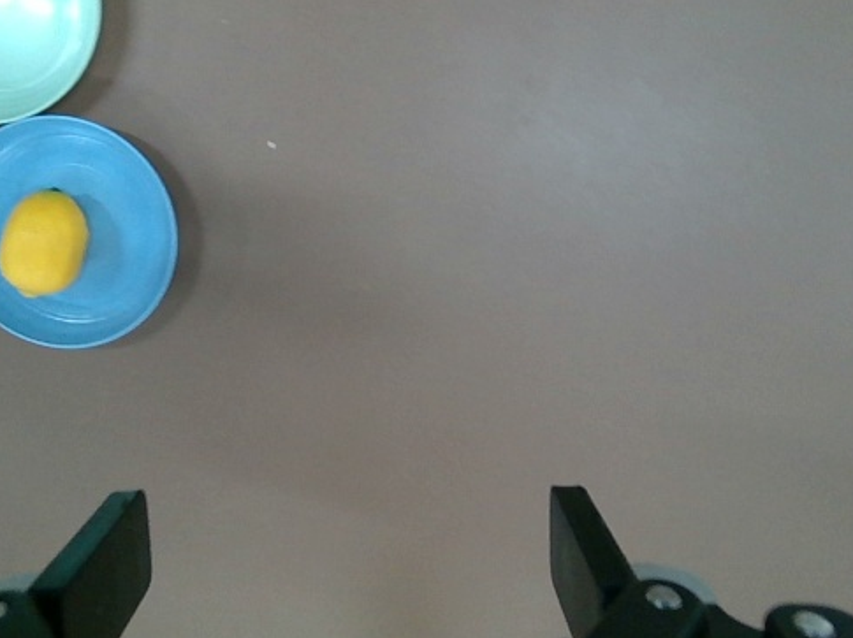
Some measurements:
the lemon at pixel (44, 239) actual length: 8.8 centimeters
